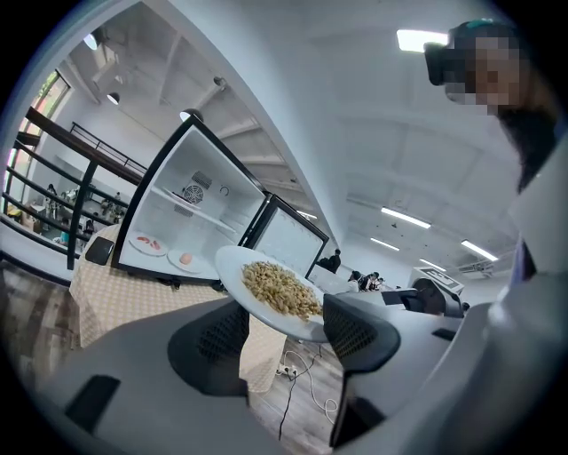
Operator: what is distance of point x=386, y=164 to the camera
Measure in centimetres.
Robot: That's 243.6 centimetres.
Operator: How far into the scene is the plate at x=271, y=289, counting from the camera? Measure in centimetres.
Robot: About 10.2 centimetres.
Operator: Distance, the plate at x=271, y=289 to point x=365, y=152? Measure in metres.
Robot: ~3.429 metres
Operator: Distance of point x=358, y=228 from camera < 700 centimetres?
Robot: Yes.
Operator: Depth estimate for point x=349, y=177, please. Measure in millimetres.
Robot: 3451 millimetres from the camera.
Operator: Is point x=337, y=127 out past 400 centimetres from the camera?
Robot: No.
